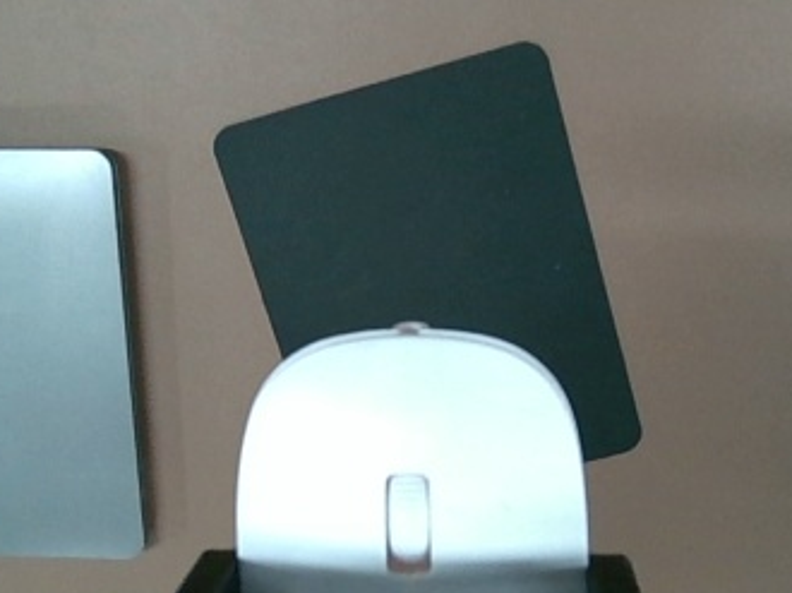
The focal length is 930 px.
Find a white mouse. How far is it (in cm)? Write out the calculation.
Pixel: (411, 481)
Edge pixels: (244, 586), (584, 581)
Apparent span = sqrt((584 - 244)^2 + (586 - 581)^2) = 340 px
Actual span ≈ 5.4 cm
Depth = focal length * actual span / apparent span = 930 * 5.4 / 340 = 14.8 cm
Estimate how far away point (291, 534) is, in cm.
14.5
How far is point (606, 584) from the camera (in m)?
0.144
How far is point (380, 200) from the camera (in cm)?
44.7
